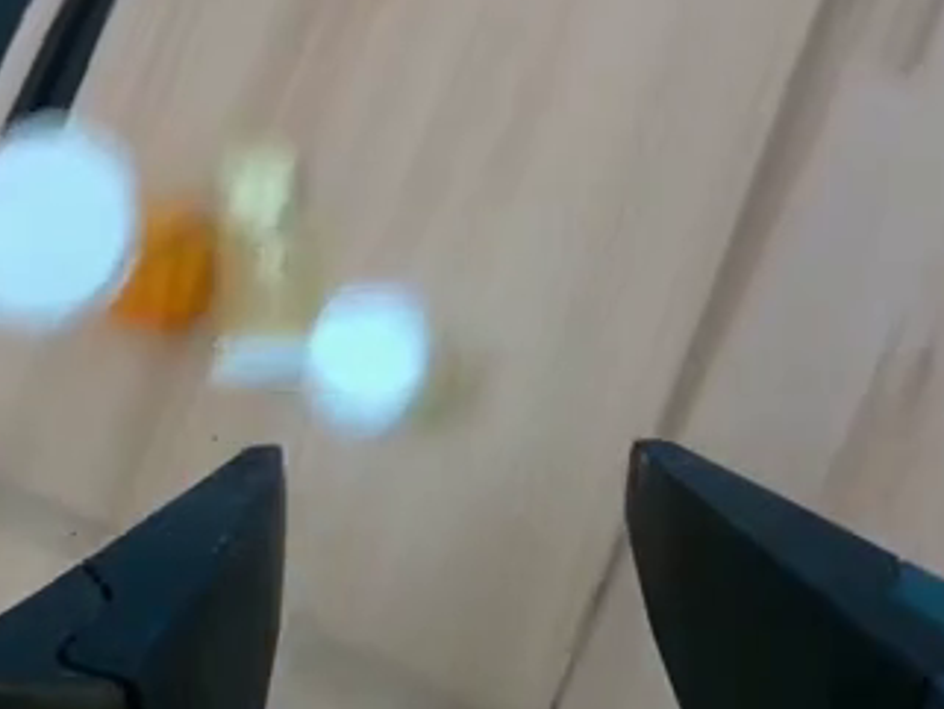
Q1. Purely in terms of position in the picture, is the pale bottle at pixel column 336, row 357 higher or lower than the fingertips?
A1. higher

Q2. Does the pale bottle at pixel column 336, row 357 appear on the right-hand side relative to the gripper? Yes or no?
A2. no

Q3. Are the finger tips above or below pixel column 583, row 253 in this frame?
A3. below

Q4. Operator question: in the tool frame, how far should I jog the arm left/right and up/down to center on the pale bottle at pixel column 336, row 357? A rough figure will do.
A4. 17 millimeters left; 22 millimeters down

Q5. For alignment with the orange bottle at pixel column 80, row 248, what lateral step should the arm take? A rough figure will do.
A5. 76 millimeters left

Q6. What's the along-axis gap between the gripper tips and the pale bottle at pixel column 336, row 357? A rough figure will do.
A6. 92 millimeters

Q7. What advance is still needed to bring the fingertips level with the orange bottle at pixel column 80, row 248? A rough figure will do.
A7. 112 millimeters

